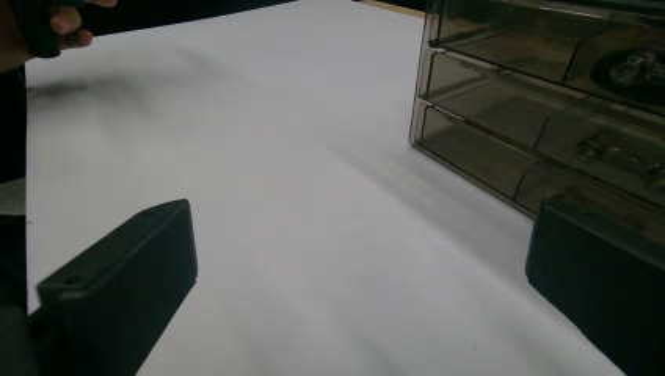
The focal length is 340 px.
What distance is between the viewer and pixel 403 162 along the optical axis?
22.9 cm

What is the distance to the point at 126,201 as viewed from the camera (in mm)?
206

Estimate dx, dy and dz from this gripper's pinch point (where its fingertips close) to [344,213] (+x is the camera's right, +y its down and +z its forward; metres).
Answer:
(-0.002, 0.008, 0.080)

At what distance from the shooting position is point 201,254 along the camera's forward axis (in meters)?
0.172

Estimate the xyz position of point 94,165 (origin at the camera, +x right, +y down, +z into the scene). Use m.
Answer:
(-0.167, -0.016, 0.238)

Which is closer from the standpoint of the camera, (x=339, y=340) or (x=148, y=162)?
(x=339, y=340)

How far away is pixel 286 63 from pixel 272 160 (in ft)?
0.641

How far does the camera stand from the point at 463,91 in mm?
191

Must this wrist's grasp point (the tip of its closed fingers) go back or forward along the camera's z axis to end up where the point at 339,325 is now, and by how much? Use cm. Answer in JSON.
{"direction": "forward", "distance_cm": 2.8}

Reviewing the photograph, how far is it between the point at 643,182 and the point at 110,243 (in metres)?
0.183

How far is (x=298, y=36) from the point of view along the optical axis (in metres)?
0.472

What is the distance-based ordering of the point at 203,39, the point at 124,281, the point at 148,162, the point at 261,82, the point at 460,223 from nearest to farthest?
the point at 124,281 < the point at 460,223 < the point at 148,162 < the point at 261,82 < the point at 203,39

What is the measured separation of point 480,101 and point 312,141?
0.386ft

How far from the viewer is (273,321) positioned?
0.467ft

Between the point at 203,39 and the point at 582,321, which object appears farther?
the point at 203,39

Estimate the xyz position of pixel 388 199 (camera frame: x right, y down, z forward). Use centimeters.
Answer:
(3.3, 0.7, 20.0)

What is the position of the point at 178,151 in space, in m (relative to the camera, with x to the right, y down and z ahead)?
(-0.112, -0.027, 0.248)

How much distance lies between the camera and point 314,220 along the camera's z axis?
0.188 meters

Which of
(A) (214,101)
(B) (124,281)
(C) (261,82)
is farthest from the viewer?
(C) (261,82)

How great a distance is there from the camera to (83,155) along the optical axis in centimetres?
24.8

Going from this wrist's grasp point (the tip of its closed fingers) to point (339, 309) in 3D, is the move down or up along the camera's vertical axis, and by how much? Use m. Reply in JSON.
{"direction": "down", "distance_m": 0.046}

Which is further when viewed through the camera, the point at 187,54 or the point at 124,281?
the point at 187,54

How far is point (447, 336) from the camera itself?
135 millimetres

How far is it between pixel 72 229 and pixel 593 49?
266 mm

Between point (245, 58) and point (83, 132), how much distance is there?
19.5 cm

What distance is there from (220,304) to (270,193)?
77 millimetres

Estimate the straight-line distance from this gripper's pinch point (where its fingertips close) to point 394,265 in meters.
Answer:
0.063
